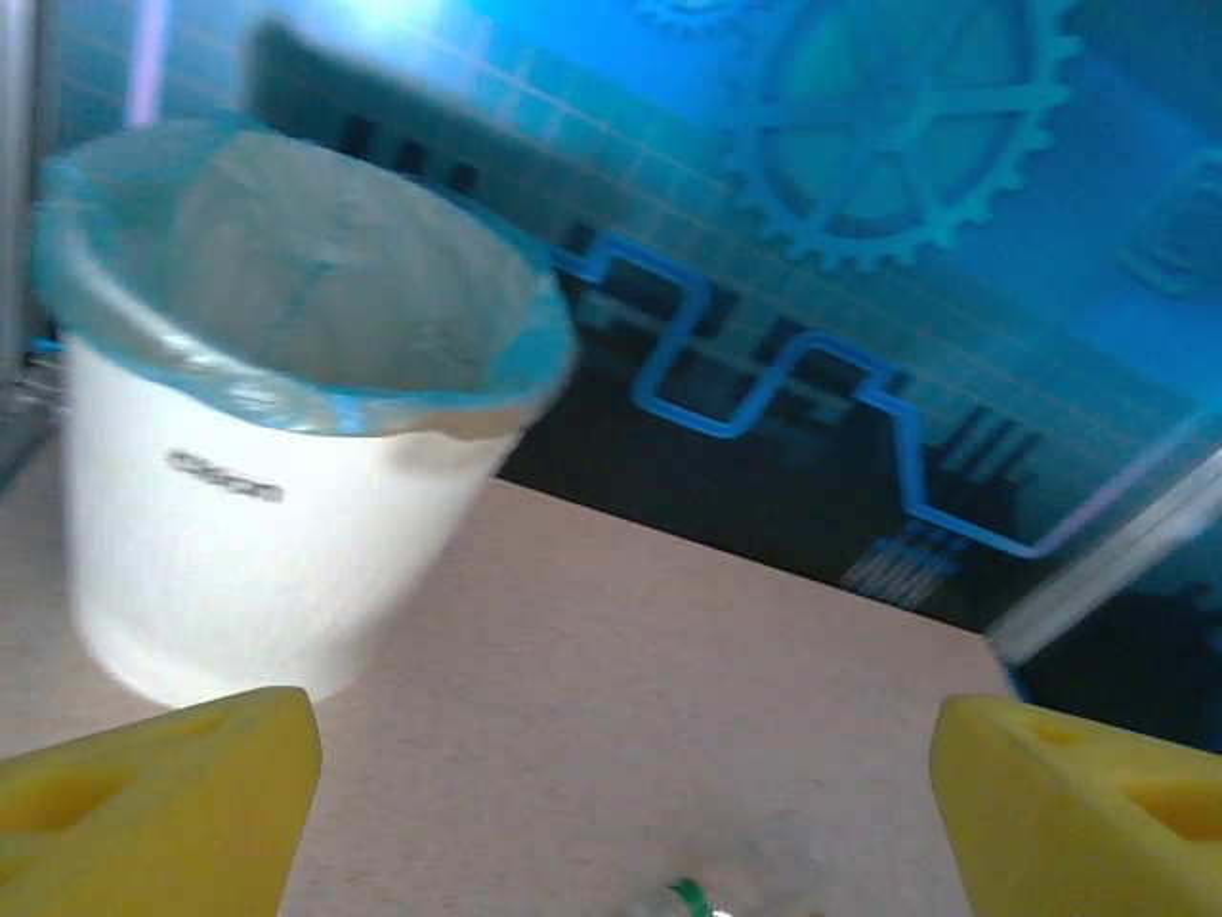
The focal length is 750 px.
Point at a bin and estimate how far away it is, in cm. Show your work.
Pixel: (316, 348)
Edges: (286, 139), (346, 684)
Span in the image = √((346 - 286)² + (684 - 139)²) = 548 px
Actual span ≈ 36.2 cm
Depth = focal length · actual span / span in the image = 750 · 36.2 / 548 = 49.5 cm
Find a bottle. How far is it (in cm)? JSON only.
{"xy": [774, 868], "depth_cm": 58.8}
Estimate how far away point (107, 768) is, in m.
0.070
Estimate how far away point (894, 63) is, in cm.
57.9
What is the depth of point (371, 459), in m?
0.344
